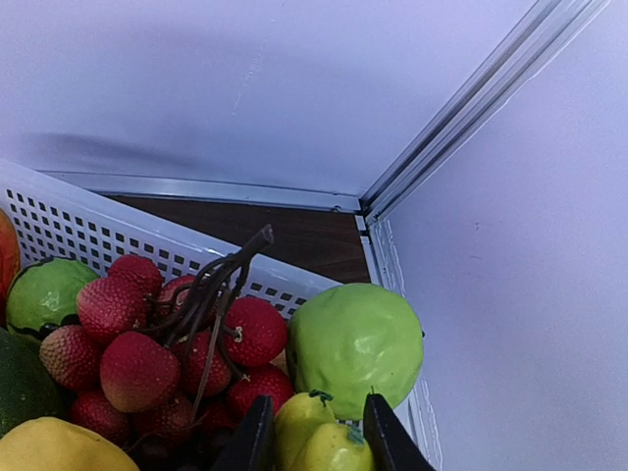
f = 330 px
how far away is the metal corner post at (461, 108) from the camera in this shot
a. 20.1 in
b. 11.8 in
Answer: b
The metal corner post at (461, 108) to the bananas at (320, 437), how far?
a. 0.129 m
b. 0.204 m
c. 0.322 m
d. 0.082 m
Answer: c
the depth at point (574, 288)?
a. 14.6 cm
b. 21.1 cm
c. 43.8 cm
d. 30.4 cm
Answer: b
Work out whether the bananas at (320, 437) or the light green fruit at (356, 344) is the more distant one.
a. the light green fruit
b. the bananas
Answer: a
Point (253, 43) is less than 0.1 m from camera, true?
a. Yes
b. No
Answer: b
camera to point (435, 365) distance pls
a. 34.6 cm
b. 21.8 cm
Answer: a
